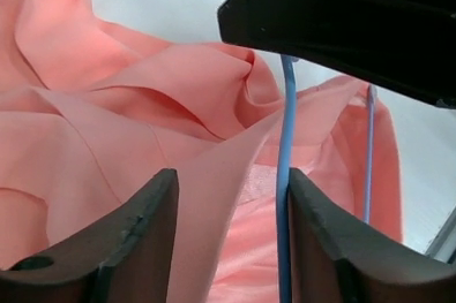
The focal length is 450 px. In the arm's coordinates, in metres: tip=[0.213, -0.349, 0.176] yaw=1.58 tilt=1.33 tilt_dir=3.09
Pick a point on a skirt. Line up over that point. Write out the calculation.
Skirt: pixel (92, 134)
Where the gripper would land: (176, 258)
Error right in the picture: about -0.056 m
Error up in the picture: about 0.060 m
Picture right, in the arm's axes = (cos(yaw), sin(yaw)) = (cos(1.58), sin(1.58)) = (-0.009, 1.000)
Picture up, in the arm's axes = (-sin(yaw), cos(yaw)) = (-1.000, -0.009)
Move = error right * picture right + error up * picture up = -0.056 * (-0.009, 1.000) + 0.060 * (-1.000, -0.009) = (-0.059, -0.057) m
New position = tip + move = (0.213, -0.349) + (-0.059, -0.057) = (0.154, -0.406) m
Distance to move = sqrt((-0.059)^2 + (-0.057)^2) = 0.082 m
Already lined up (within 0.02 m)? 0.082 >= 0.02, so no
